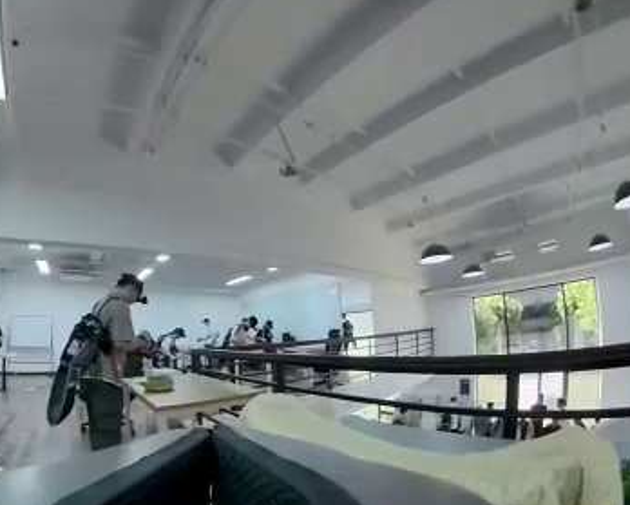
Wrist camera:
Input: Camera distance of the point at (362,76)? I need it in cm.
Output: 315.4 centimetres.
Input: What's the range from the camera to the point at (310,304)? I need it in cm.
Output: 591.7 centimetres.
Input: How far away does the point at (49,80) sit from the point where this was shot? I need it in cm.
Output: 155.5 centimetres.
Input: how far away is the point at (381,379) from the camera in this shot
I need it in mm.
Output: 5816 millimetres.
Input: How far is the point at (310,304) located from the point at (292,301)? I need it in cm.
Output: 40.3 centimetres.
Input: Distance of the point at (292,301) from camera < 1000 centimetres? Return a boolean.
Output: True
